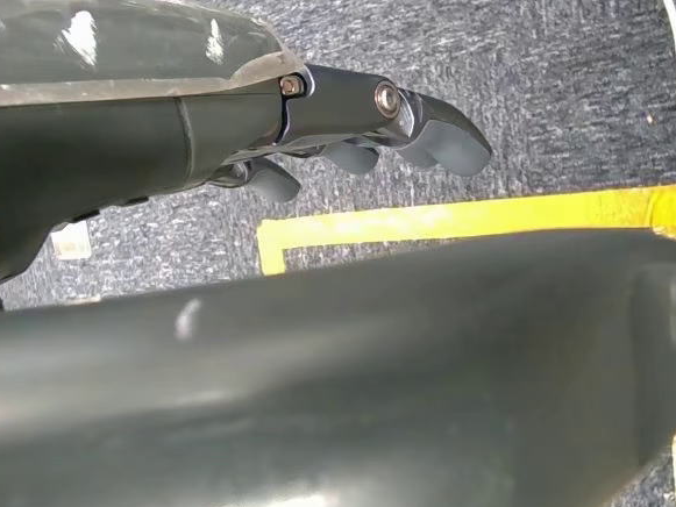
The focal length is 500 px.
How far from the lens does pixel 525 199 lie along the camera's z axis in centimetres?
56.9

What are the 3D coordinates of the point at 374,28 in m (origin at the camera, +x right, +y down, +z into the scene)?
(0.044, -0.276, 0.619)

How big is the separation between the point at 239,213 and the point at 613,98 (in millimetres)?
523

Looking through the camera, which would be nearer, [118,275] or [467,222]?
[467,222]

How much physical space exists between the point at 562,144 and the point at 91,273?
34.51 inches

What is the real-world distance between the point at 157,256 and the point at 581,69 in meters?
0.71

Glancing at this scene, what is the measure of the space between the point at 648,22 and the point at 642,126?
0.10 metres

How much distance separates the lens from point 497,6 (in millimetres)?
547

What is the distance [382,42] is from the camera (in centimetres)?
61.7

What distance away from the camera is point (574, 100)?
0.53 metres

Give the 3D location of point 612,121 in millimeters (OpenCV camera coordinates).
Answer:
(285, -137, 513)

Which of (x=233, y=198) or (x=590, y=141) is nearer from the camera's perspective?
(x=590, y=141)

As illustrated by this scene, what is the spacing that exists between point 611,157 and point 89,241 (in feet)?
2.95

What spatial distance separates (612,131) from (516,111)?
103mm

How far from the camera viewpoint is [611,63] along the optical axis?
1.655 feet

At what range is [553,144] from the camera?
0.55 metres

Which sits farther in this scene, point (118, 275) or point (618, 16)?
point (118, 275)

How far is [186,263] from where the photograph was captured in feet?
2.82

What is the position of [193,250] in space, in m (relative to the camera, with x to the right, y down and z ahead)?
(-0.240, -0.004, 0.845)

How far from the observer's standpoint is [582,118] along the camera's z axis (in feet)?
1.73

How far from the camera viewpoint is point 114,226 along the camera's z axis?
931 mm
